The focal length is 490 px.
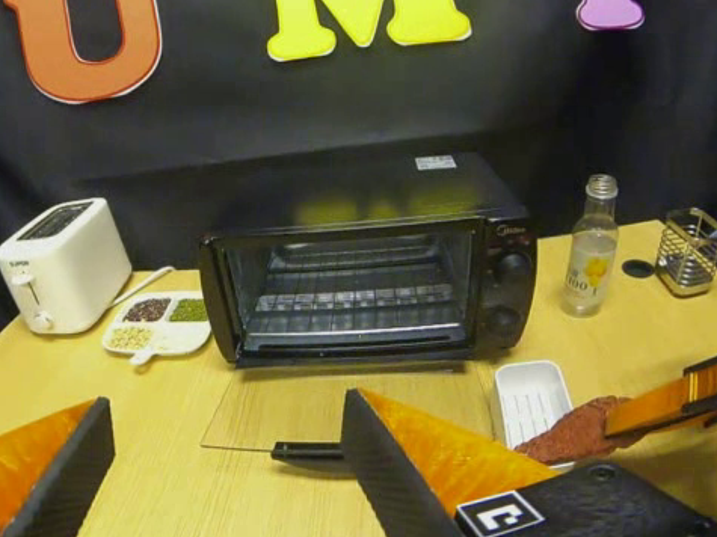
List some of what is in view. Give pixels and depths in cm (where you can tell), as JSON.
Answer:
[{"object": "white toaster", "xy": [61, 263], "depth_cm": 55.9}, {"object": "black electric oven", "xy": [369, 278], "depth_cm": 62.2}, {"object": "small glass bottle", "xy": [592, 246]}, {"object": "wire holder", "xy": [687, 249]}, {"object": "white tray", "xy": [533, 395], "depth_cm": 46.9}, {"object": "divided dish", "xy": [156, 328], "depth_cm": 61.7}]

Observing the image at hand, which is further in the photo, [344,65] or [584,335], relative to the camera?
[344,65]

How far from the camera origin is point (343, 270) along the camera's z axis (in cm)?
64.0

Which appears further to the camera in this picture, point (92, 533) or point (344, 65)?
point (344, 65)

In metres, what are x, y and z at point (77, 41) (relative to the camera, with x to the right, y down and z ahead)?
(-0.460, -0.435, 0.627)

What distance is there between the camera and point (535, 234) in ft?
1.471

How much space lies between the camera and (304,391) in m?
0.521

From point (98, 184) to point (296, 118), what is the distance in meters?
0.376

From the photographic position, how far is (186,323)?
0.625 meters

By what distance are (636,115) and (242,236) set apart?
2.627ft

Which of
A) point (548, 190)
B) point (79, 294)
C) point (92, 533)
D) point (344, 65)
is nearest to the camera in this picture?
point (92, 533)

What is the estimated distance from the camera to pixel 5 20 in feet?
1.883

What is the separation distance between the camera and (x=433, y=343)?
0.525 metres

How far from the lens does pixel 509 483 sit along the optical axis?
10.0cm

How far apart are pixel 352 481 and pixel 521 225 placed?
0.304 metres

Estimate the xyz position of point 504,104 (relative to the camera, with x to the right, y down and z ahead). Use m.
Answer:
(0.266, -0.302, 0.764)

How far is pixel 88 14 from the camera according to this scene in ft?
1.996

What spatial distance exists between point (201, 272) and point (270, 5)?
52.2 centimetres
